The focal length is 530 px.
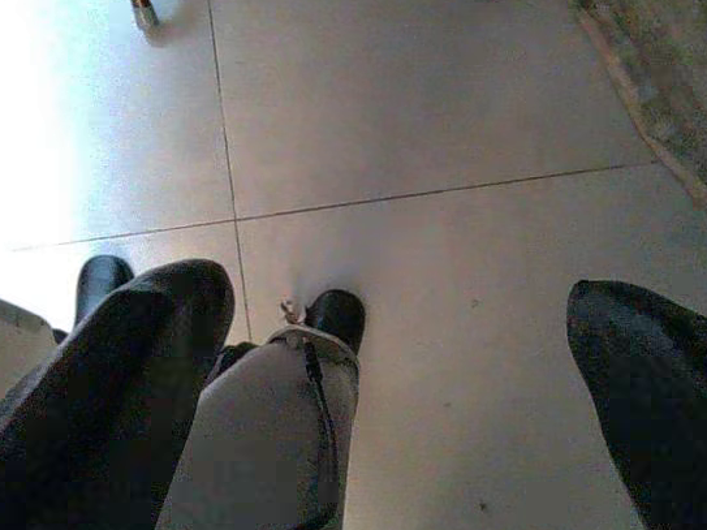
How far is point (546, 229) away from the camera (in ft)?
2.09

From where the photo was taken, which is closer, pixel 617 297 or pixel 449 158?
pixel 617 297

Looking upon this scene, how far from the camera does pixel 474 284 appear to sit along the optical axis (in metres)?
0.64

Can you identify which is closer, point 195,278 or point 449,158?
point 195,278

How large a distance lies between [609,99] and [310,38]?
378 mm

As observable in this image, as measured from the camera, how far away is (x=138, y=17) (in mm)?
627

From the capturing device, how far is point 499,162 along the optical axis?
638 mm

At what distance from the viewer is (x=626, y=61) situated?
2.093 feet

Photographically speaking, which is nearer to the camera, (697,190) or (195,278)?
(195,278)

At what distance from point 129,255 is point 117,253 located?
0.050 ft

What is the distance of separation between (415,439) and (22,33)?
0.71 metres

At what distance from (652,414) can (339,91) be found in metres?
0.61

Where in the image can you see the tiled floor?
(436, 108)

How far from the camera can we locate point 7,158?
663 millimetres

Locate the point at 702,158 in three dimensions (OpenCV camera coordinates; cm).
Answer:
(43.4, -13.3, 64.4)

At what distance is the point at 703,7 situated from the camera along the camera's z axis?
62.2 cm

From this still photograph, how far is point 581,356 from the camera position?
0.10 metres

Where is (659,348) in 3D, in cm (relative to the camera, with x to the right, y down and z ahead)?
(4.3, 1.2, 7.3)
